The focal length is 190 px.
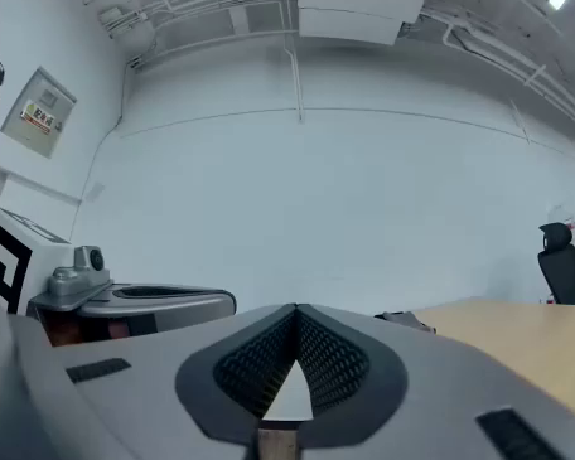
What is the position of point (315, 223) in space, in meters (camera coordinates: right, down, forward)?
(0.159, -0.034, 1.056)

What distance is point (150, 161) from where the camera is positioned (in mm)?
1232

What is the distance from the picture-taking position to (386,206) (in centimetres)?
102.4

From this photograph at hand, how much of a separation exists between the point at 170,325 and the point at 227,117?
4.684ft

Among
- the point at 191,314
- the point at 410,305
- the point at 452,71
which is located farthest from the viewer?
the point at 452,71

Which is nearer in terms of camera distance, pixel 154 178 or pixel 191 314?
pixel 191 314

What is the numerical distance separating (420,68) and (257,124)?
165.2 centimetres

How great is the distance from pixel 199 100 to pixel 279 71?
2.234 feet

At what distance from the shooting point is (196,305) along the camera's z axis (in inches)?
5.49

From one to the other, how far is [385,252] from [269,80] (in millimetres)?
1488

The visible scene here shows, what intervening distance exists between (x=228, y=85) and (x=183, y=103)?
16.06 inches

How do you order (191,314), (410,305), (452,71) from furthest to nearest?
(452,71) > (410,305) > (191,314)

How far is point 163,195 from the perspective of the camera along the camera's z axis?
118.7 centimetres

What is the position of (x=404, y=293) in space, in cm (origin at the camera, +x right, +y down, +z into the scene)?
(64.1, 36.7, 93.8)

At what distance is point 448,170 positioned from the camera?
1004 millimetres

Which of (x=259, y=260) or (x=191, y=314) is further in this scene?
(x=259, y=260)

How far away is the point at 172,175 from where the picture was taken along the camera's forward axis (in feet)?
3.919

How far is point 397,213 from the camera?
101.0 centimetres

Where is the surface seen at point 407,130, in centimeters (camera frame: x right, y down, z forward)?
(84.6, -69.1, 107.4)

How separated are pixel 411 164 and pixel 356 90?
723 mm

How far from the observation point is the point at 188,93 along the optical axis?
127.6 cm

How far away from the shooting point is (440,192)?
0.993 meters

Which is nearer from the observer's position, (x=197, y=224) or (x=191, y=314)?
(x=191, y=314)
